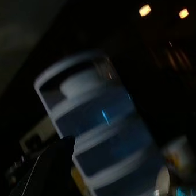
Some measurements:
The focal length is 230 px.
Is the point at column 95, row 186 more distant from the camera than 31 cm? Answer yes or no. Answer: Yes
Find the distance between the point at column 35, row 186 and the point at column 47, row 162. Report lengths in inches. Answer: 0.5 in
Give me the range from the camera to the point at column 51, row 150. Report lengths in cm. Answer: 9.3 cm
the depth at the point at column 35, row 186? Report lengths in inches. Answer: 2.9 in
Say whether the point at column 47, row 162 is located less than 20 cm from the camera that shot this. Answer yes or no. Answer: Yes
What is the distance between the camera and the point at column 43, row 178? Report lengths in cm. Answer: 7.7 cm
